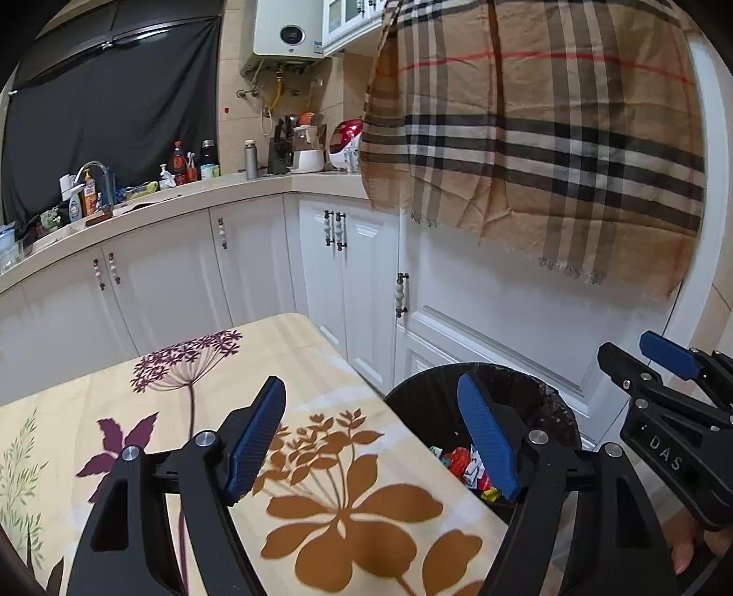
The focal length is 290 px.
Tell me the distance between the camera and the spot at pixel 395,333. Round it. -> 0.80 metres.
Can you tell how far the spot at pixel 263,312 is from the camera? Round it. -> 1.17 metres.
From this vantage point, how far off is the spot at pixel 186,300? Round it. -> 0.94 metres.
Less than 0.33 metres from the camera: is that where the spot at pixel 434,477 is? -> Yep.
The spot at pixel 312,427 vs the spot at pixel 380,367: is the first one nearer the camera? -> Yep.
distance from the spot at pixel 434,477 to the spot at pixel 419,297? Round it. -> 0.52 metres.
